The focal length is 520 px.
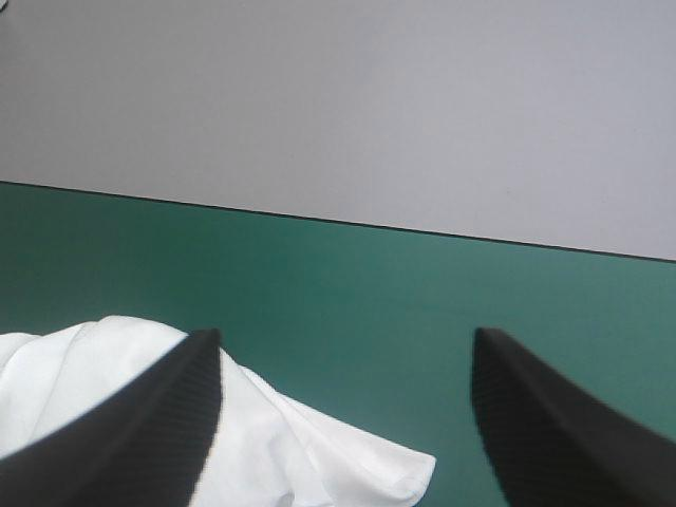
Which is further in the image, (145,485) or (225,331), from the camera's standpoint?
(225,331)

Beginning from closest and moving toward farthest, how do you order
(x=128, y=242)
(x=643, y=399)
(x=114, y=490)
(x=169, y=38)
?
(x=114, y=490) < (x=643, y=399) < (x=128, y=242) < (x=169, y=38)

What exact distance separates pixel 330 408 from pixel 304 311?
0.210 feet

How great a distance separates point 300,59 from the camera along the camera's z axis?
0.47m

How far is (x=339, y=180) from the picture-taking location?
0.40m

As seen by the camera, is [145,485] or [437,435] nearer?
[145,485]

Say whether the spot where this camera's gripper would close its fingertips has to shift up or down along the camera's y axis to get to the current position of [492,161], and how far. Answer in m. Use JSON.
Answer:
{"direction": "up", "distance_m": 0.083}

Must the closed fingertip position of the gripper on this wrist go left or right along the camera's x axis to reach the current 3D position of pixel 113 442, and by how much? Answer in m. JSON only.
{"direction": "left", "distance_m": 0.033}

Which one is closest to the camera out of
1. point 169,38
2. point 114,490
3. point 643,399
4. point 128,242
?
point 114,490

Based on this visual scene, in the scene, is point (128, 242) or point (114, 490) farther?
point (128, 242)

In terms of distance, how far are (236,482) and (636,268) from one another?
26.8cm

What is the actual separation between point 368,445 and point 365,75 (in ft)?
0.98

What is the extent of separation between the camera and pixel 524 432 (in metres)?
0.09

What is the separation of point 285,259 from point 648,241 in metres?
0.24

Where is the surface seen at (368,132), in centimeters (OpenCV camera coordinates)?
(2.5, -7.7, 41.6)

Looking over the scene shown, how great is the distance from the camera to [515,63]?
0.44 meters

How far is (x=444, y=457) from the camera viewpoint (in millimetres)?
285

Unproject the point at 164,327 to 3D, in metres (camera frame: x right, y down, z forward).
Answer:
(-0.104, 0.060, 0.317)

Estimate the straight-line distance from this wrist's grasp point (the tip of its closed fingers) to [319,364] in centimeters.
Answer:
20.4

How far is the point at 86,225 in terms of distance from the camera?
0.40m

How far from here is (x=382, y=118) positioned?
42.2 cm

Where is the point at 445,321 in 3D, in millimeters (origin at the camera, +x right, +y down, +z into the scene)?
(68, 58, 326)

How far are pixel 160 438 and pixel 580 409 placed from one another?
0.07 meters

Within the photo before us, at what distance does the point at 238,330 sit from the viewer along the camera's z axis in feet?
1.11

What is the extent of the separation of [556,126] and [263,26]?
27.7cm

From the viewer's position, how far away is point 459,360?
0.31 metres

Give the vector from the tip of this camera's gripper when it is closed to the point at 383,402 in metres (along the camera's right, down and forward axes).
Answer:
(0.026, 0.069, 0.181)
